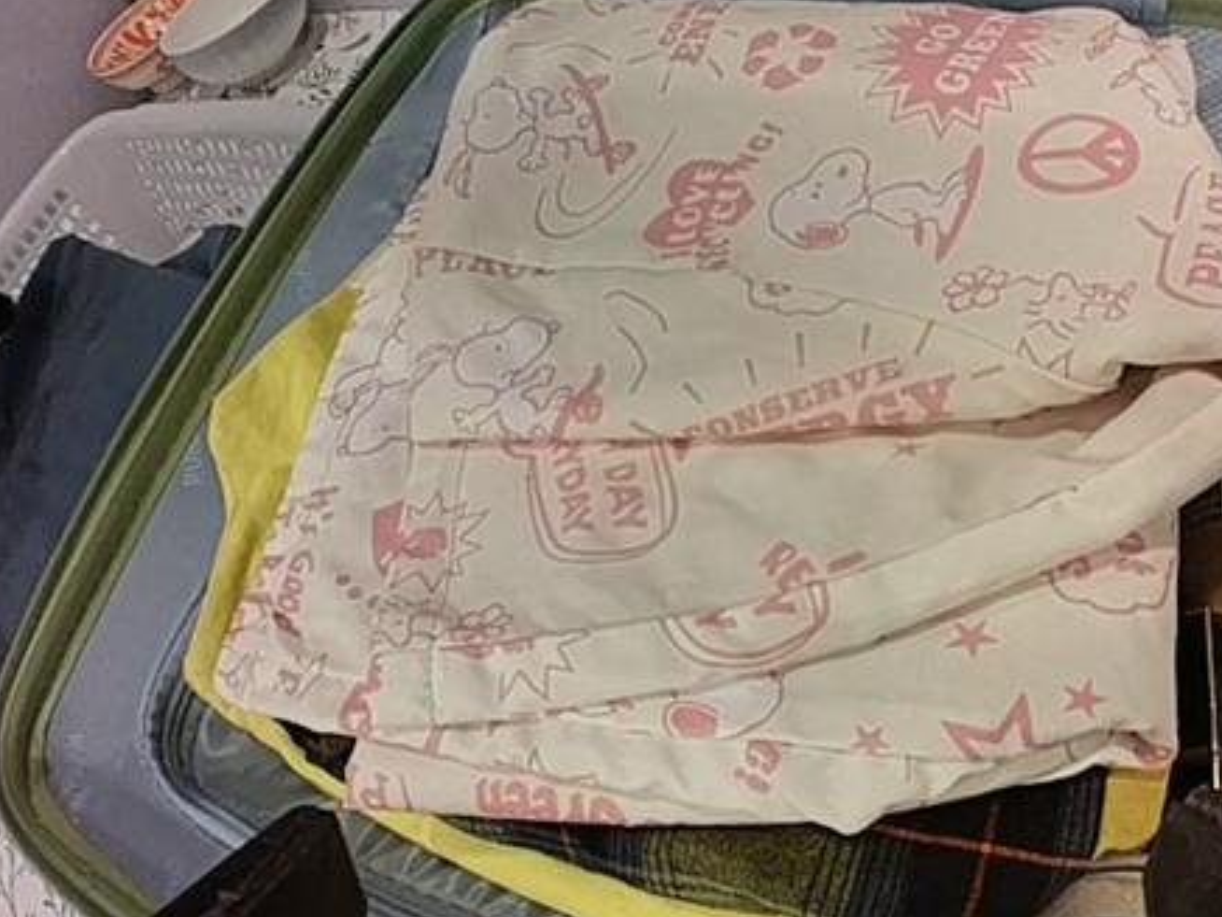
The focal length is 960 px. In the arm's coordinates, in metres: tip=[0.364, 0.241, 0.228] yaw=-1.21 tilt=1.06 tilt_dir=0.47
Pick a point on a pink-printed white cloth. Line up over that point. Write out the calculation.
Pink-printed white cloth: pixel (802, 351)
Spot straight below the gripper: (854, 906)
Gap right in the image ≈ 0.000 m
Gap up in the image ≈ 0.121 m
Image right, in the arm's axes = (cos(yaw), sin(yaw)) = (cos(-1.21), sin(-1.21)) = (0.353, -0.936)
Image up, in the arm's axes = (-sin(yaw), cos(yaw)) = (0.936, 0.353)
Move = gap right * image right + gap up * image up = 0.000 * (0.353, -0.936) + 0.121 * (0.936, 0.353) = (0.113, 0.043) m
Target = tip + move = (0.364, 0.241) + (0.113, 0.043) = (0.477, 0.284) m
Distance to move = sqrt(0.113^2 + 0.043^2) = 0.121 m
Lined up to begin with (within 0.02 m)? 0.121 >= 0.02, so no
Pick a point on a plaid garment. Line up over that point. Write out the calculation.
Plaid garment: pixel (971, 870)
Spot straight below the gripper: (854, 906)
Gap right in the image ≈ 0.025 m
Gap up in the image ≈ 0.006 m
Image right, in the arm's axes = (cos(yaw), sin(yaw)) = (cos(-1.21), sin(-1.21)) = (0.353, -0.936)
Image up, in the arm's axes = (-sin(yaw), cos(yaw)) = (0.936, 0.353)
Move = gap right * image right + gap up * image up = 0.025 * (0.353, -0.936) + 0.006 * (0.936, 0.353) = (0.014, -0.021) m
Target = tip + move = (0.364, 0.241) + (0.014, -0.021) = (0.378, 0.220) m
Distance to move = sqrt(0.014^2 + (-0.021)^2) = 0.025 m
Lined up to begin with (within 0.02 m)? 0.025 >= 0.02, so no
